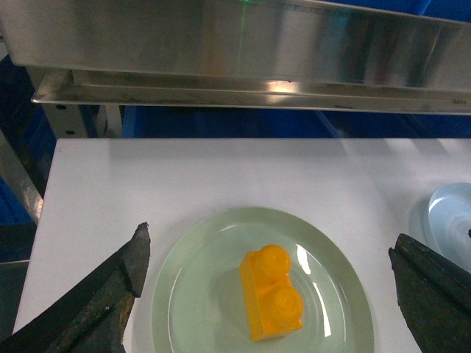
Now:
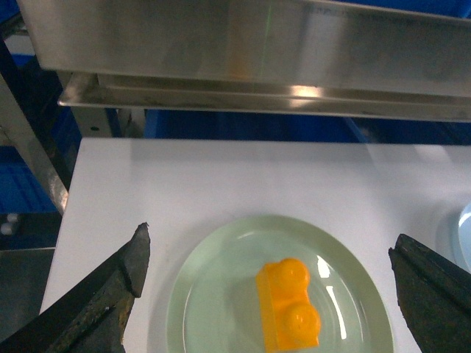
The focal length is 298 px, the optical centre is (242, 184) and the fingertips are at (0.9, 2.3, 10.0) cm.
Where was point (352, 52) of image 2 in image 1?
[324, 47]
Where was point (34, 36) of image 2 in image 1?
[6, 30]
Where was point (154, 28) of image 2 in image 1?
[129, 23]
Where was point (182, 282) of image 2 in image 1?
[165, 277]
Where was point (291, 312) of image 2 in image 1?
[274, 296]
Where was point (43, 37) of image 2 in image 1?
[14, 32]
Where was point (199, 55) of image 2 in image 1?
[174, 50]
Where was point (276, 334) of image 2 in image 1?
[261, 320]
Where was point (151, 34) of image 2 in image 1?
[126, 30]
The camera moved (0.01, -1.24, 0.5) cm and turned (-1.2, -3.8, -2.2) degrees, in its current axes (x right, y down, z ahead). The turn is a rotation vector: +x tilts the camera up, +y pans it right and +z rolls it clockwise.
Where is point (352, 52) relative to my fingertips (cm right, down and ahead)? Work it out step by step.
Same point in image 1: (324, 47)
Lens distortion: small
Corrected for the turn = (324, 47) rotated by (1.2, 3.8, 2.2) degrees = (352, 40)
Shift in y = 40 - 52 = -12 px
Pixels from centre = 40 - 184 = -144 px
Depth = (focal length * move down - pixels from centre * move ahead) / shift = (298 * (-1.24) - (-144) * 0.5) / (-12) = (-369.52 - (-72)) / (-12) = -297.52 / (-12) = 24.8 cm
Right of the camera ≈ 9.3 cm
Down from the camera ≈ -11.1 cm
From the fingertips = (right, down, depth) - fingertips = (9.3, -11.1, 24.8) - (0.9, 2.3, 10.0) = (8.4, -13.4, 14.8) cm
Would the fingertips close on that exact spot? no
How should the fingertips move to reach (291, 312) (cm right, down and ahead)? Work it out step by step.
Same point in image 1: (274, 296)
Lens distortion: small
Corrected for the turn = (274, 296) rotated by (1.2, 3.8, 2.2) degrees = (290, 291)
Shift in y = 291 - 312 = -21 px
Pixels from centre = 291 - 184 = 107 px
Depth = (focal length * move down - pixels from centre * move ahead) / shift = (298 * (-1.24) - 107 * 0.5) / (-21) = (-369.52 - 53.5) / (-21) = -423.02 / (-21) = 20.1 cm
Right of the camera = (x - centre x) * depth / focal length = (291 - 242) * 20.1 / 298 = 3.3 cm
Down from the camera = (y - centre y) * depth / focal length = (312 - 184) * 20.1 / 298 = 8.6 cm
From the fingertips = (right, down, depth) - fingertips = (3.3, 8.6, 20.1) - (0.9, 2.3, 10.0) = (2.4, 6.3, 10.1) cm
Would the fingertips close on that exact spot? no
